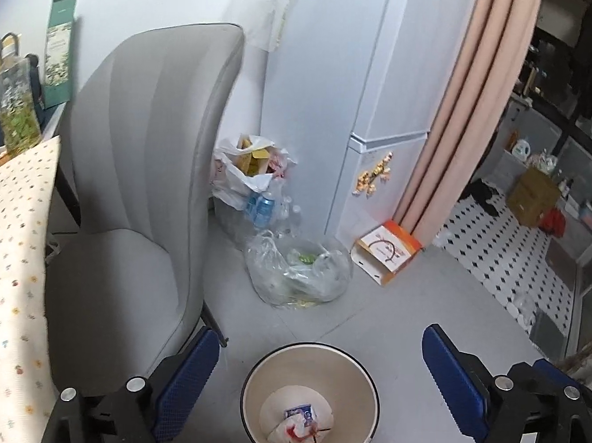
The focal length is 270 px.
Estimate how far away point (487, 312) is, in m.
1.15
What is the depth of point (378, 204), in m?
1.07
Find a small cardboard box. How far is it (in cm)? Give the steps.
Position in the image: (386, 249)
Edge pixels: (367, 234), (403, 267)
Span in pixels = sqrt((403 - 367)^2 + (267 - 234)^2) = 49 px
Physical span ≈ 21.2 cm
Distance from the camera = focal length * physical span / span in pixels = 270 * 21.2 / 49 = 116.8 cm
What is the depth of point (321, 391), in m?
0.62
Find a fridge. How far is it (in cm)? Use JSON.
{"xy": [359, 69], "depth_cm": 60.4}
